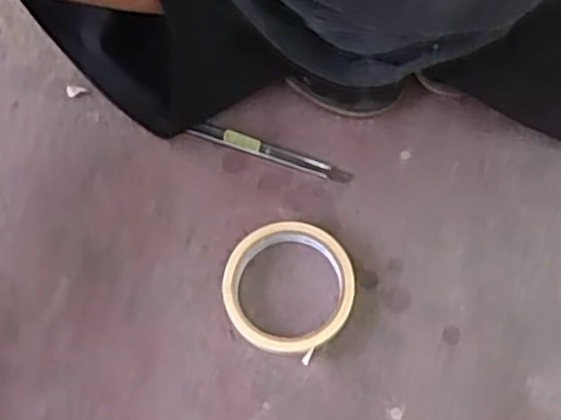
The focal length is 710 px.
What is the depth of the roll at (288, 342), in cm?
51.8
